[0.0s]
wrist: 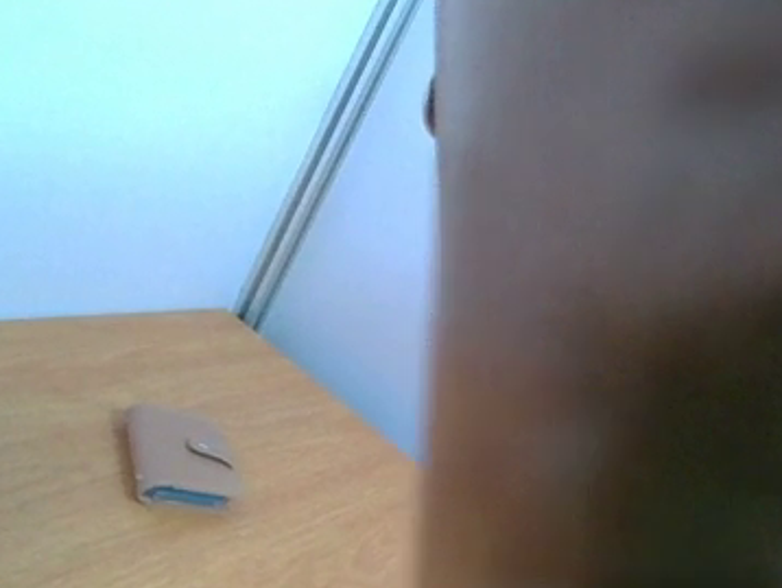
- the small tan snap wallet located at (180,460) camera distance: 66cm.
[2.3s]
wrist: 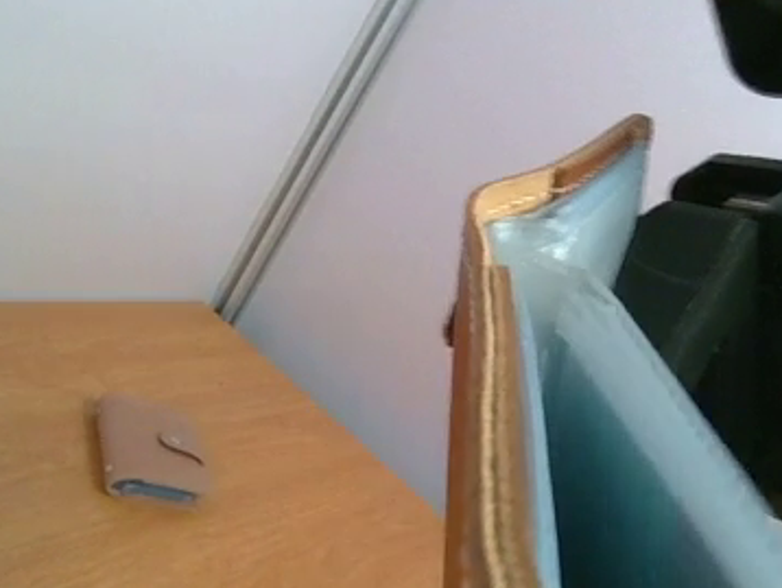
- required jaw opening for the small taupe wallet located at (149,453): 8cm.
